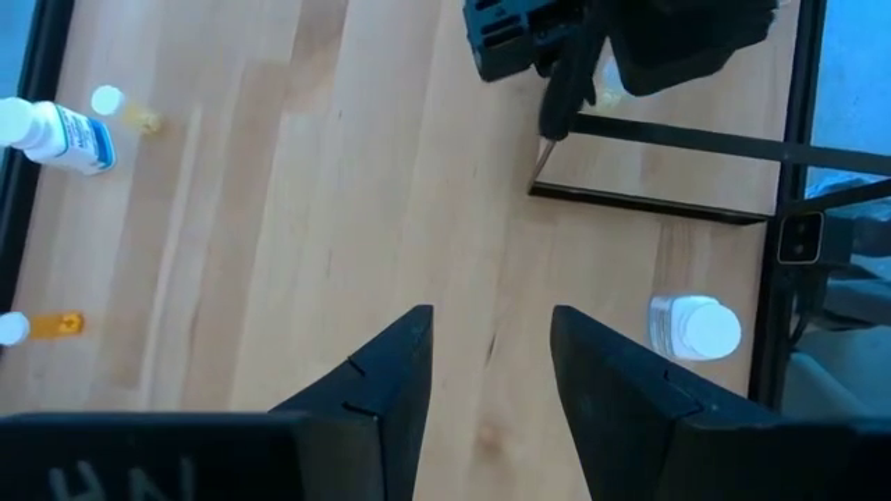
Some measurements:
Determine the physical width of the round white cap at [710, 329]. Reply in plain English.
In reality, the round white cap at [710, 329] is 39 millimetres wide.
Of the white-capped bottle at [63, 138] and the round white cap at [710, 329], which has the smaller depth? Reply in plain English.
Between the round white cap at [710, 329] and the white-capped bottle at [63, 138], the nearer to the camera turns out to be the round white cap.
